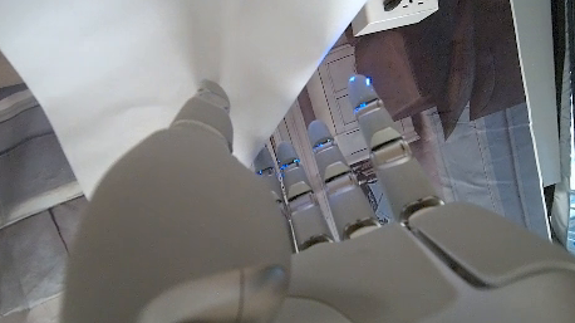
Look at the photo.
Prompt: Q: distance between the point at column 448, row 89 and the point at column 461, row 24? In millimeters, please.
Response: roughly 129 mm

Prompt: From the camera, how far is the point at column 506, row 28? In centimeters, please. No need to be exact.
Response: roughly 62 cm

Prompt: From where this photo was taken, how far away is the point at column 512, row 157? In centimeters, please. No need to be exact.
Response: roughly 65 cm

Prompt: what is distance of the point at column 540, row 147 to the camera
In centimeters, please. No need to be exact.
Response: roughly 156 cm

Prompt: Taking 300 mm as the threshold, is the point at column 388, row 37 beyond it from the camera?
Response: yes

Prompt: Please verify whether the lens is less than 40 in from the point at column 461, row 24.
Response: yes

